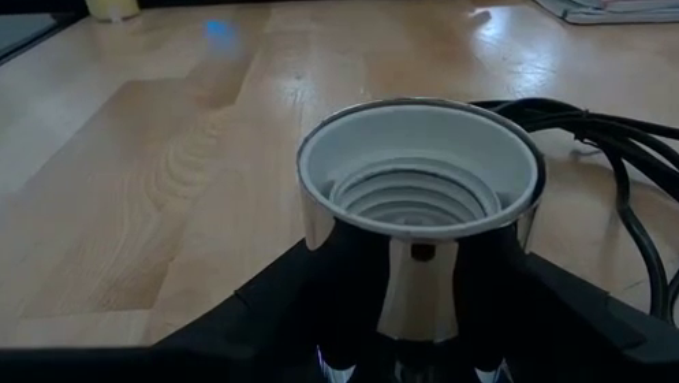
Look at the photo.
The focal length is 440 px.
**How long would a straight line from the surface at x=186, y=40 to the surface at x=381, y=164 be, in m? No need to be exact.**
Approx. 0.38 metres.

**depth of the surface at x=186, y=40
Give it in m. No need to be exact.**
Approx. 0.43 metres.

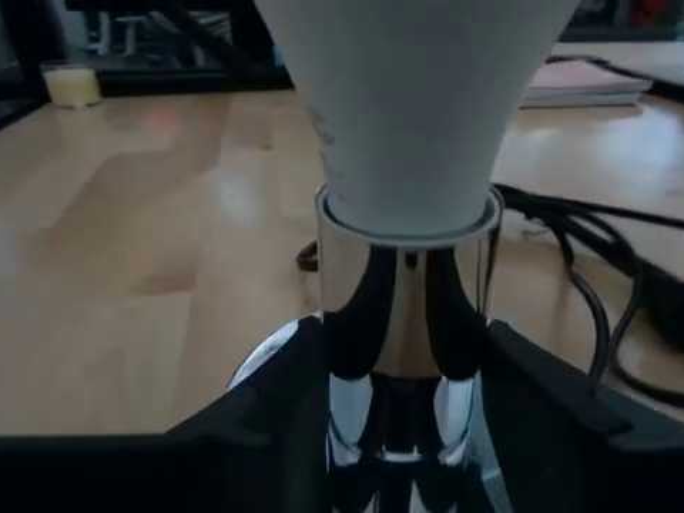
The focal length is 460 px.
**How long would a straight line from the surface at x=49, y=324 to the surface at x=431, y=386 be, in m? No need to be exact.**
Approx. 0.18 metres.

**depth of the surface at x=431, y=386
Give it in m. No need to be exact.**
Approx. 0.09 metres.

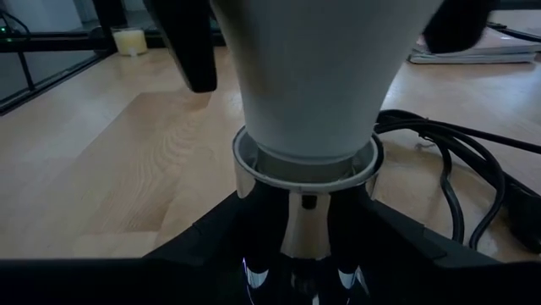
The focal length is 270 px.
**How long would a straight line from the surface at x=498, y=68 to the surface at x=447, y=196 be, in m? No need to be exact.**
Approx. 0.34 metres.

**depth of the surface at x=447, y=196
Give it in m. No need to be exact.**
Approx. 0.17 metres.

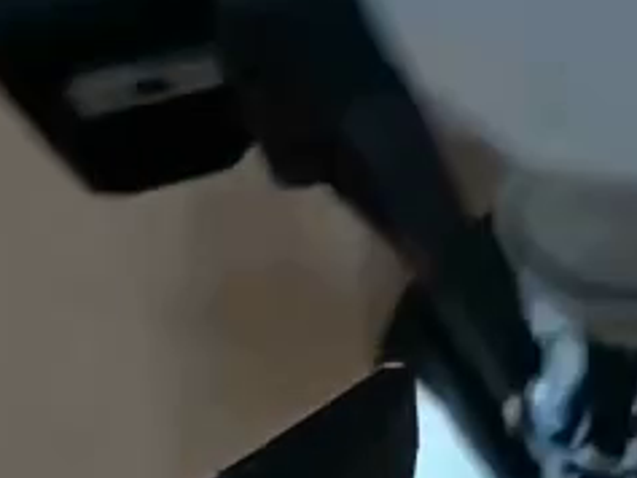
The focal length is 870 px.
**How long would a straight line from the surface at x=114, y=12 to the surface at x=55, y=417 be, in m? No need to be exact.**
Approx. 0.11 metres.

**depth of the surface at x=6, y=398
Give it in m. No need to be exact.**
Approx. 0.24 metres.

